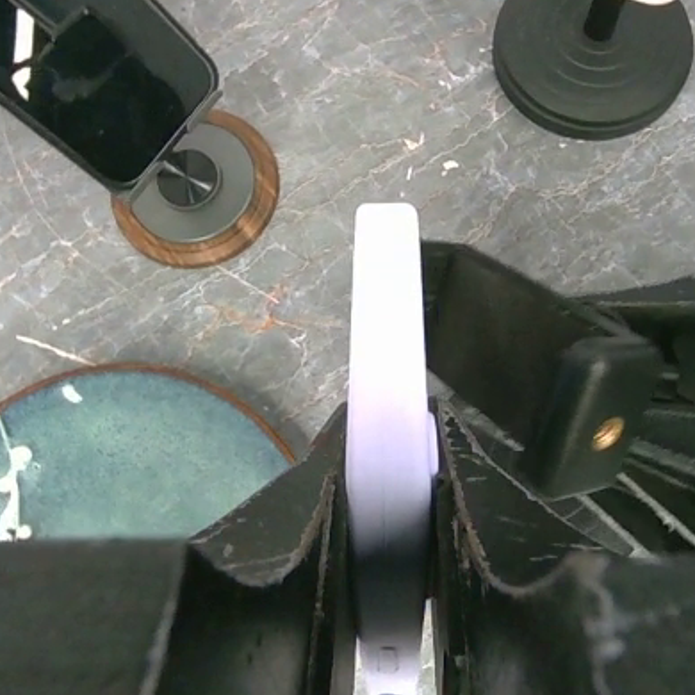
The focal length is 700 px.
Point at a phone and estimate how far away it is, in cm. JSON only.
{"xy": [391, 384], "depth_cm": 10.9}
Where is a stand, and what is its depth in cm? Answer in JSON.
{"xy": [594, 77], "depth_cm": 38.1}
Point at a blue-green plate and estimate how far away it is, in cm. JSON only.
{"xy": [109, 455], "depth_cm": 35.3}
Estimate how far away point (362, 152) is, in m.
0.40
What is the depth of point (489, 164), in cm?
39.1
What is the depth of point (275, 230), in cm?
38.7
